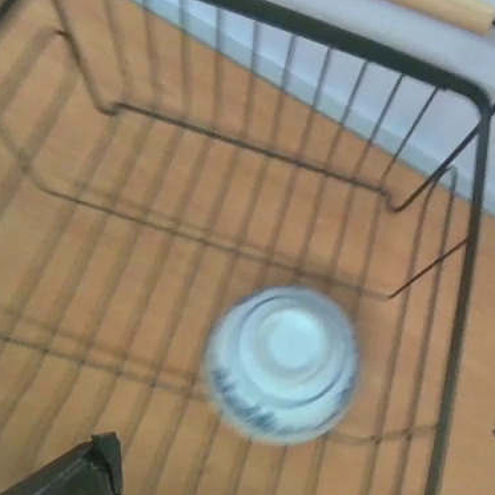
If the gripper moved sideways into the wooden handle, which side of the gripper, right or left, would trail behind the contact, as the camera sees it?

left

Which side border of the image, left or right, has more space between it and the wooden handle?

left

